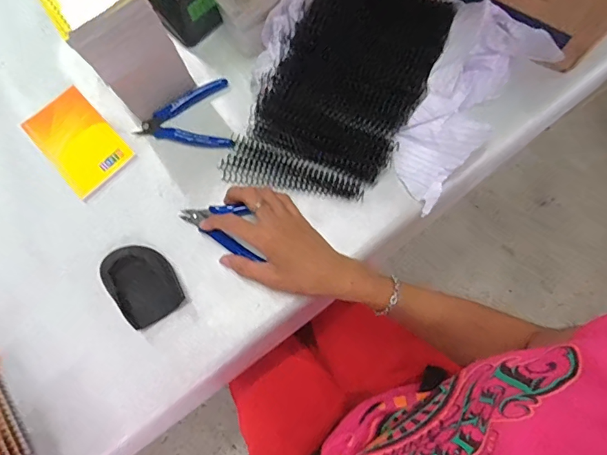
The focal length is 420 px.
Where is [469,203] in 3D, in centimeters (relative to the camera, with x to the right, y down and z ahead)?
(47.0, -6.7, 119.5)

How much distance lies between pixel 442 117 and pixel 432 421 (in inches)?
12.03

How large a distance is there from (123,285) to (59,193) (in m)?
0.14

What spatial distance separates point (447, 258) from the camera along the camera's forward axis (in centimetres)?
119.0

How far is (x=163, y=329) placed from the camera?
43.8 cm

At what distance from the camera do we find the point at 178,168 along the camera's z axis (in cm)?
48.8

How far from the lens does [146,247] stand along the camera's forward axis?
17.99 inches

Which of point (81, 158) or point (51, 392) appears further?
point (81, 158)

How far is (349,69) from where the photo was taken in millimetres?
474

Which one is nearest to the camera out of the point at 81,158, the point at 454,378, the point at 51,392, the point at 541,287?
the point at 454,378

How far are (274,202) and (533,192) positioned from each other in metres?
1.01

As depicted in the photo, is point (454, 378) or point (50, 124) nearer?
point (454, 378)

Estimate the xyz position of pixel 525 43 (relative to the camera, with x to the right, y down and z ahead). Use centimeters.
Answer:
(24.5, -20.3, 46.6)

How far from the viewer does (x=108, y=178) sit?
0.49 metres

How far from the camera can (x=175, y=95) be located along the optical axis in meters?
0.50

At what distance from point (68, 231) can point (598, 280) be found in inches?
49.63

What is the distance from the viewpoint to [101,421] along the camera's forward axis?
1.392ft

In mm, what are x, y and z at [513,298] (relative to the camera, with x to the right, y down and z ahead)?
(572, 195, 1154)

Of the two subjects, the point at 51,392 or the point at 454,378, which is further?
the point at 51,392

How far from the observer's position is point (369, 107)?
0.47m

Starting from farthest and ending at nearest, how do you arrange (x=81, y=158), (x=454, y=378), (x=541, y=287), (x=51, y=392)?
(x=541, y=287), (x=81, y=158), (x=51, y=392), (x=454, y=378)

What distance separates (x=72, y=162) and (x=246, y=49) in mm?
249

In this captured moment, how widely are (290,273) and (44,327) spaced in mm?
265
